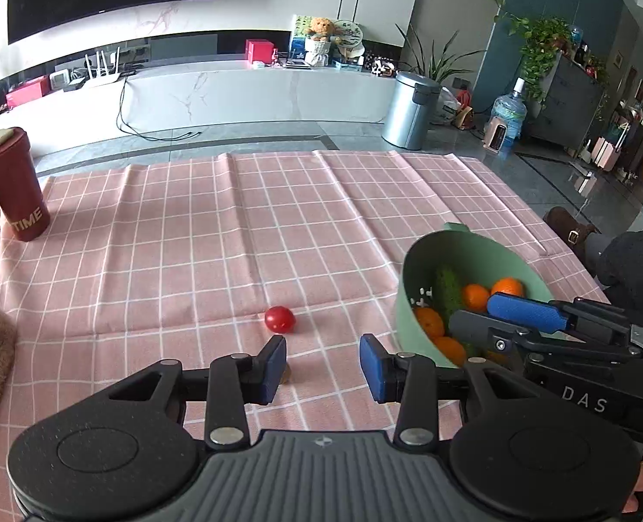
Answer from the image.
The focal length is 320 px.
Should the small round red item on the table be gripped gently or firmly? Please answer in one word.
Gently.
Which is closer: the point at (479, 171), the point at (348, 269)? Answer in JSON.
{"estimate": "point at (348, 269)"}
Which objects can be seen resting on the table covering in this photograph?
A green bowl of produce, a small round red item and a brown-red cup are visible on the table covering.
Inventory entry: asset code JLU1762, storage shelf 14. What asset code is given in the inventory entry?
The asset code given in the entry is JLU1762.
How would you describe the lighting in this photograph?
The scene is evenly and brightly lit, with objects clearly visible.
